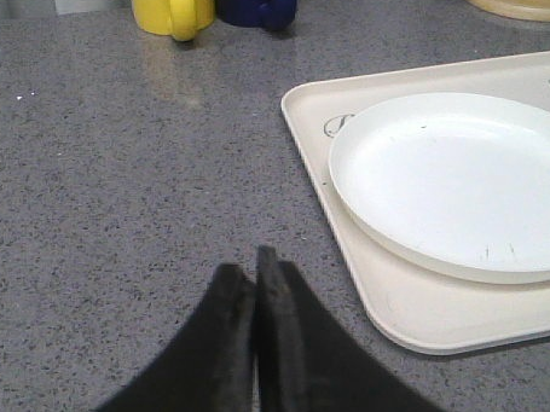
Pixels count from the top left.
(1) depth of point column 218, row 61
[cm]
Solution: I'd say 56.1 centimetres.
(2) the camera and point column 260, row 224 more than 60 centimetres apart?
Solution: no
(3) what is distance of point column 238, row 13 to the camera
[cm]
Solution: Maybe 61.1 centimetres.
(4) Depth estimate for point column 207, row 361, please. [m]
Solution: Approximately 0.083 metres.
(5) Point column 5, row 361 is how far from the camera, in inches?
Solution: Somewhere near 12.2 inches.
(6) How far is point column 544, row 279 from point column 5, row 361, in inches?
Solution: That's roughly 11.6 inches.
